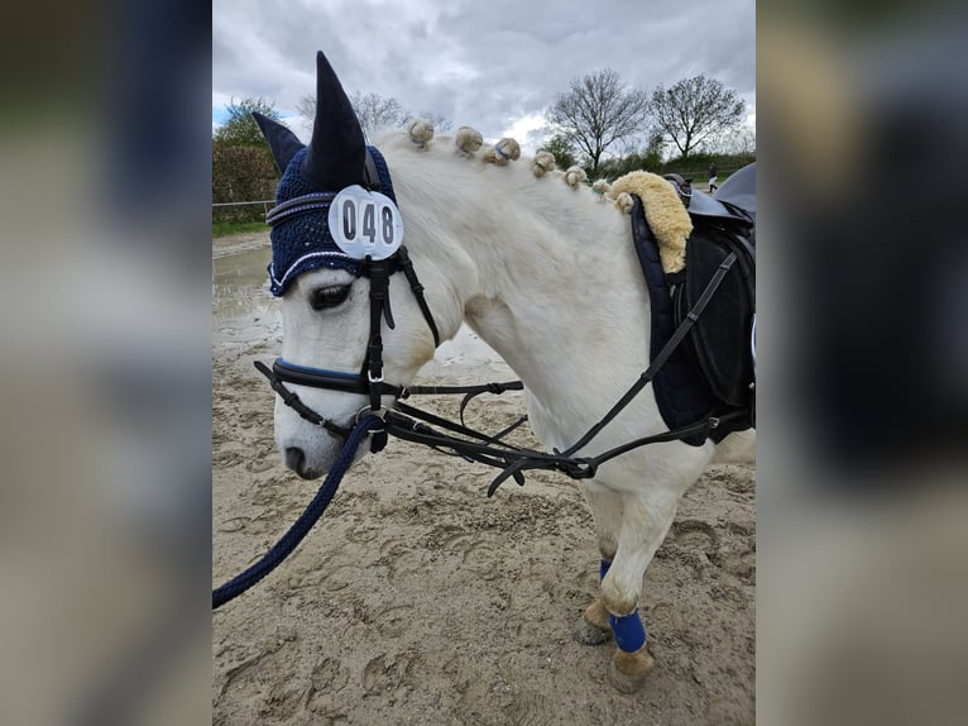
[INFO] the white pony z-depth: 833 millimeters
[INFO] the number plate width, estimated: 104 millimeters
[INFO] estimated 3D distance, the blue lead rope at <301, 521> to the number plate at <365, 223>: 373 millimeters
